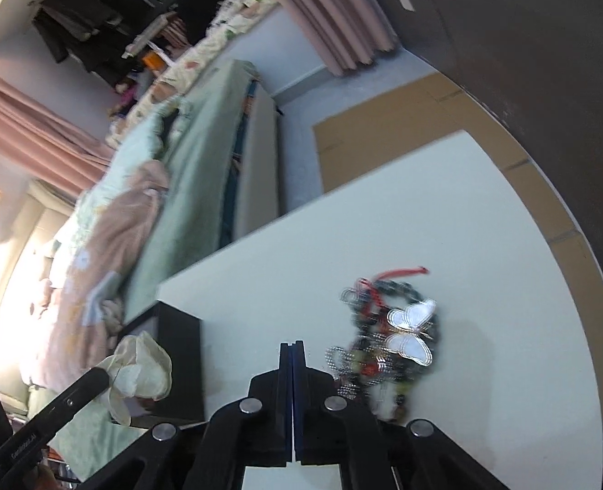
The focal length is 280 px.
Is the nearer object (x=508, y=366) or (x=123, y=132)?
(x=508, y=366)

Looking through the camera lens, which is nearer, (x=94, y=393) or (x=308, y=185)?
(x=94, y=393)

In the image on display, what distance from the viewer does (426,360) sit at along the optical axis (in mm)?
142

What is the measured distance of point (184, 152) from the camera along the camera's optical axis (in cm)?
68.8

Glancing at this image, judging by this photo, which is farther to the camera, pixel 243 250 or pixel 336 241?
pixel 243 250

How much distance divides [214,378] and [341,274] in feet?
0.515

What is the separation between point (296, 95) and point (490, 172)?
5.392ft

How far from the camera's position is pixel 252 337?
0.788ft

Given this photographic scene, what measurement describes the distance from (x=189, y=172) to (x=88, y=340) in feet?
1.422

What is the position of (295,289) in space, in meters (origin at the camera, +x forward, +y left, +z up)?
(0.241, 0.005, -0.039)

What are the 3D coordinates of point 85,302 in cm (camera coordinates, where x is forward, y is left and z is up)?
(41.3, 41.4, -9.7)

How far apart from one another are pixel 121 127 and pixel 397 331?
217.6 centimetres

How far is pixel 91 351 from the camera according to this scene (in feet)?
1.186

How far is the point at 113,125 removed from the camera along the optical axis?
65.76 inches

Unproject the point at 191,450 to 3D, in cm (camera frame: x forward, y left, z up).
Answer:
(5.8, 3.0, -5.6)

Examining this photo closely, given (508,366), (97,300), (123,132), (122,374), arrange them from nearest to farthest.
(508,366) → (122,374) → (97,300) → (123,132)

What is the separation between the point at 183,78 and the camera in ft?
4.519

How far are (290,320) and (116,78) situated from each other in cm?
238.4

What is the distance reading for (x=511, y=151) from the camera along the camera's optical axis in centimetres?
63.4

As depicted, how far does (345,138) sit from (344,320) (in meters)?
1.034

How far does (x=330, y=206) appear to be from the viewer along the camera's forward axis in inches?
10.50

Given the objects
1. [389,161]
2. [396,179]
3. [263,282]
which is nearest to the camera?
[396,179]

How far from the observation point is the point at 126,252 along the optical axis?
1.666ft
